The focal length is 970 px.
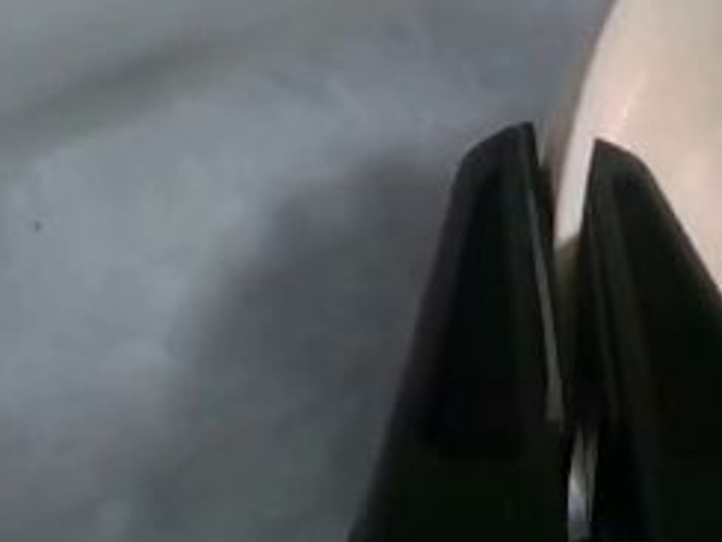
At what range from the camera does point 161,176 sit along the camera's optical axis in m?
0.695

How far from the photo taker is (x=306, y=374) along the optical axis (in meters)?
0.703

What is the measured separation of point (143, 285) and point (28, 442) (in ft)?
0.428

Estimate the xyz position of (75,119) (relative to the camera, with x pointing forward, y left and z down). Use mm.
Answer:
(580, 163, -88)

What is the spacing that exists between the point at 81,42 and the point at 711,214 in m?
0.353

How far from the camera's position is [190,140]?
695 millimetres

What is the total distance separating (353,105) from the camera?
2.290 feet

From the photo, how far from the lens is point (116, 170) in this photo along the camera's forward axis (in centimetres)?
69.4

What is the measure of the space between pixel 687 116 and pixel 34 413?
24.63 inches

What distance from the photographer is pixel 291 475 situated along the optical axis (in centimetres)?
70.5

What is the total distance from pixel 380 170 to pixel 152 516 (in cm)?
28.8

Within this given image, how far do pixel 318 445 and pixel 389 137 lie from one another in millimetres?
225

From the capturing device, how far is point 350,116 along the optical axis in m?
0.698

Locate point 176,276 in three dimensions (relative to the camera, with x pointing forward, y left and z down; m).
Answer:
(0.698, 0.127, 0.003)

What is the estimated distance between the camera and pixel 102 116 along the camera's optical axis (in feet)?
1.964

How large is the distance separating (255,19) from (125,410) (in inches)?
12.24

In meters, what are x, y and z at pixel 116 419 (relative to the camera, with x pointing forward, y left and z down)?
(0.700, 0.166, 0.101)

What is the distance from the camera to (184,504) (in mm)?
704
